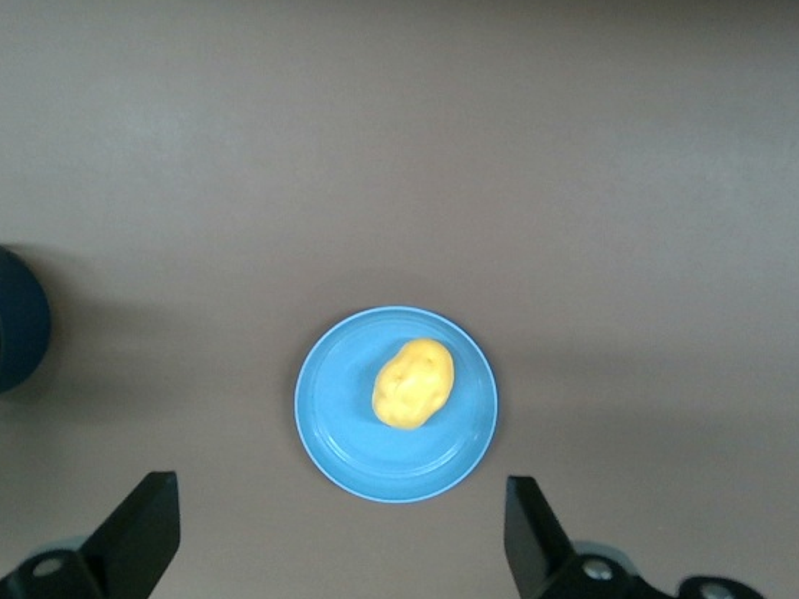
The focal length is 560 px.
Q: With a single light equally far from each, which of the potato or the plate at pixel <382, 463> would shade a bigger patch of the surface behind it?
A: the plate
Q: Which one could be packed into the other's tight-fitting case, the plate at pixel <382, 463> or the potato?
A: the potato
